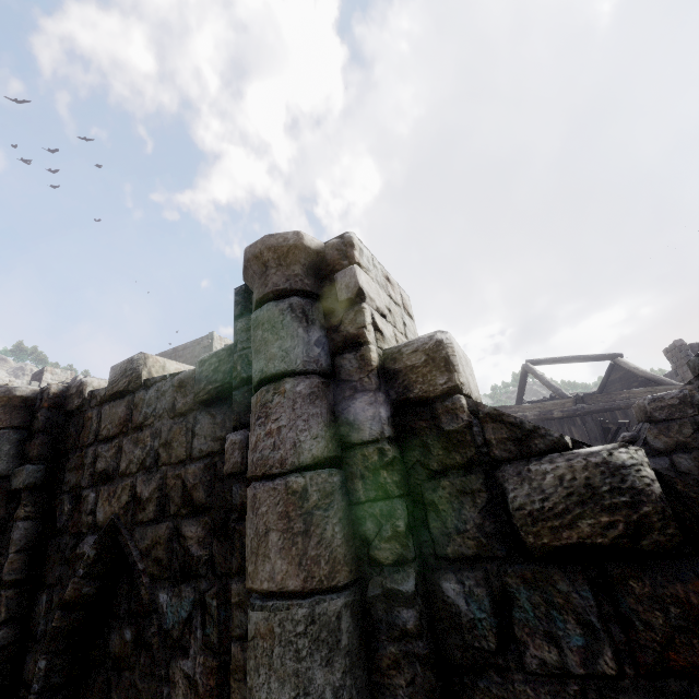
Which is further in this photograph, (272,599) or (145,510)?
(145,510)

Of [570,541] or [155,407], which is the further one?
[155,407]

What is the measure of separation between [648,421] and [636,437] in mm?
326

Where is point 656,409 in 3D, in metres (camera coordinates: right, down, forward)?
(4.88, 0.94, 5.55)

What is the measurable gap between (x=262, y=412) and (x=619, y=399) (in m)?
18.2

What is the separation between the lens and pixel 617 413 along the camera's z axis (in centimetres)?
1520

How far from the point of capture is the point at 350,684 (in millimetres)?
1694

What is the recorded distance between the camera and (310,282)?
2697mm

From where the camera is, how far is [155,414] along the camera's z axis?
3.73 m

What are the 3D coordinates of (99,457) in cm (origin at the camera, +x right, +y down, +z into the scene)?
(-286, 123, 401)

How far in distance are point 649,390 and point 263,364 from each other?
18922mm

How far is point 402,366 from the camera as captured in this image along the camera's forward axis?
2414mm

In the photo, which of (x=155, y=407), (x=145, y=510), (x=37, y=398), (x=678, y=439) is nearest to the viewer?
(x=145, y=510)

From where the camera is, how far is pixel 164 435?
3.55 metres

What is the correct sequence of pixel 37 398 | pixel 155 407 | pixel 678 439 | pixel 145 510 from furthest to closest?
pixel 678 439
pixel 37 398
pixel 155 407
pixel 145 510

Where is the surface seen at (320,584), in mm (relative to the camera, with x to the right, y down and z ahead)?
(-151, 1224, 1817)

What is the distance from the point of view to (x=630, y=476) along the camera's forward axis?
167 centimetres

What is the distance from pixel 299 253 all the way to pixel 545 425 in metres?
16.3

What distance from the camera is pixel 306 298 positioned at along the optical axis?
2.64 metres

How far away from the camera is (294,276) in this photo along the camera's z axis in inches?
104

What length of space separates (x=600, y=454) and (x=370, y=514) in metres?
1.24

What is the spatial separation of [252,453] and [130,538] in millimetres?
2113

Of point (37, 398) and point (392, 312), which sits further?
point (37, 398)
